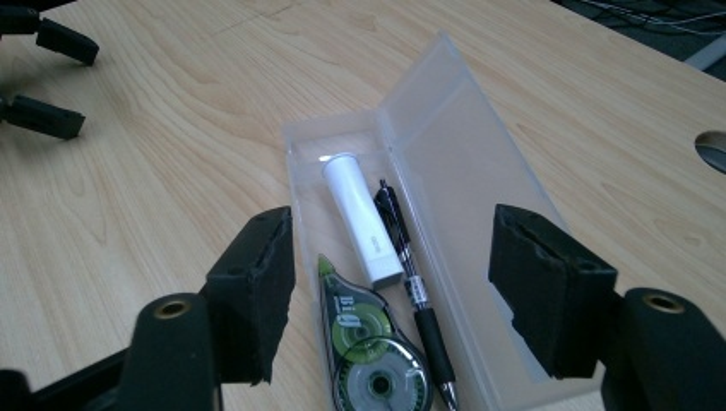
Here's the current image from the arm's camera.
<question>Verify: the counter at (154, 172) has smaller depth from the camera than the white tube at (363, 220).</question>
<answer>No</answer>
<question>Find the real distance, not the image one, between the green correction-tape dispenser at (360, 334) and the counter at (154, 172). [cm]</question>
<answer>Around 19.3cm.</answer>
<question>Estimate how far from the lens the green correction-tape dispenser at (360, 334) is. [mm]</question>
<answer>190mm from the camera.</answer>
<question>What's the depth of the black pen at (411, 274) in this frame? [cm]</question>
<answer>Roughly 21.8cm from the viewpoint.</answer>
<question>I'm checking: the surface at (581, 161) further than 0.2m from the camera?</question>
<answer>Yes</answer>
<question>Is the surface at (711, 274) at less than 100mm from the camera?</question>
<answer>No</answer>
